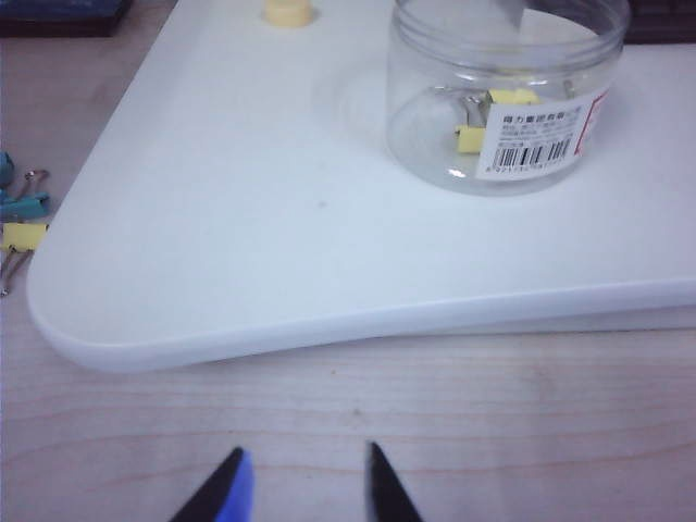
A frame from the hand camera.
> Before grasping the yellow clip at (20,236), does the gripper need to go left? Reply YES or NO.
YES
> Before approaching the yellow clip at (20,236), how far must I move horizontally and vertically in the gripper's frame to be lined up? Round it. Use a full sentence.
The sideways and vertical offset from the gripper's axis to the yellow clip at (20,236) is 18 cm to the left and 4 cm down.
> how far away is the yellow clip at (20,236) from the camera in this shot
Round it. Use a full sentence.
In camera coordinates, the yellow clip at (20,236) has a depth of 28 cm.
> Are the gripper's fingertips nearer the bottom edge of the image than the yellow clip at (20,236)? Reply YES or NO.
YES.
